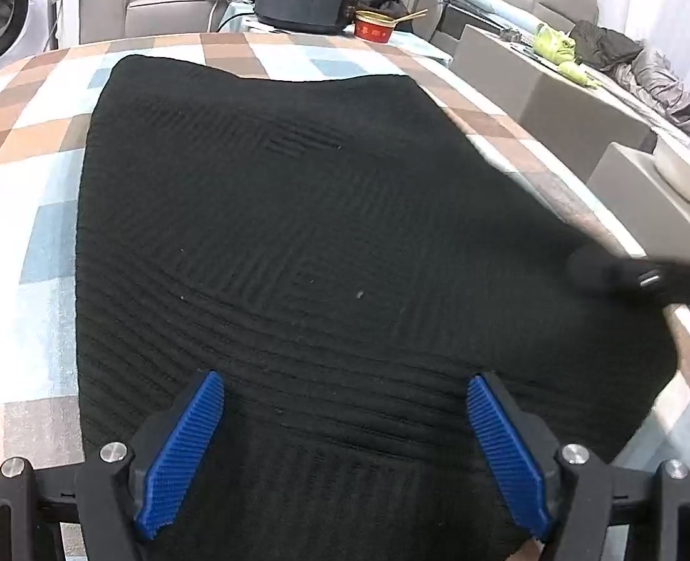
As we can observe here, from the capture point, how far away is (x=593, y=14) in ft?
9.366

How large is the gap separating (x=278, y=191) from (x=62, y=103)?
1.026 ft

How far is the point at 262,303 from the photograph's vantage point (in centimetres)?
18.4

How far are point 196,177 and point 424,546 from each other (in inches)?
8.54

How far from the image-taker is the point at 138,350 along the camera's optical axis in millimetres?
152

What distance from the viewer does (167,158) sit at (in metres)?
0.208

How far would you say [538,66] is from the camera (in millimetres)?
716

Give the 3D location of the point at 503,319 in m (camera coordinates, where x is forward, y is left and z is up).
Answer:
(0.187, -0.081, -0.020)

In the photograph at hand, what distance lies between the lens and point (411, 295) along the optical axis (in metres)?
0.200

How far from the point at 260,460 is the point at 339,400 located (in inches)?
1.68

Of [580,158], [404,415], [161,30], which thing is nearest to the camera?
[404,415]

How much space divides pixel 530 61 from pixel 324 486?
0.960 meters

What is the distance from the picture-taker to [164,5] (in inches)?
48.53

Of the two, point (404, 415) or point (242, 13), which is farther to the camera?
point (242, 13)

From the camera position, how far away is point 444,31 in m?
2.589

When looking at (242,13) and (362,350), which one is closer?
(362,350)

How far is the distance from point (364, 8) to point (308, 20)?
0.480 meters

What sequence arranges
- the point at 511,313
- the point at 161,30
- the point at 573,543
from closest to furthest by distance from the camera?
the point at 573,543 < the point at 511,313 < the point at 161,30

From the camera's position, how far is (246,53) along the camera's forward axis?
46.6 cm

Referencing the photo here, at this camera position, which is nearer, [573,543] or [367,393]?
[573,543]

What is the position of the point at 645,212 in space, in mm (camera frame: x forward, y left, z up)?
(376, -380, 84)

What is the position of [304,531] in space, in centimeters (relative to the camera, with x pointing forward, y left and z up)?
(12.1, 1.5, -9.3)

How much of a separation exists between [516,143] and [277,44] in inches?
15.21
